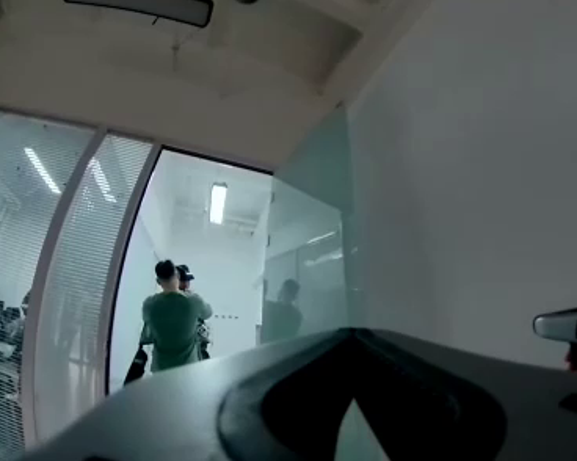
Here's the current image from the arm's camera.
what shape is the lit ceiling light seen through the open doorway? It's a long, narrow rectangle.
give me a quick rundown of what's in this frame A low, tilted view of an indoor space with pale walls, glass partitions and an open doorway where two people stand close together, with a blurred dark and grey object in the foreground.
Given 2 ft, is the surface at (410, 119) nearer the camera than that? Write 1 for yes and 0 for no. 0
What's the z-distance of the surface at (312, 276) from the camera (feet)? 3.6
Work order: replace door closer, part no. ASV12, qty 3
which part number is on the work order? The part number is ASV12.
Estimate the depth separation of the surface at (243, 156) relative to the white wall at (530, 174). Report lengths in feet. 4.9
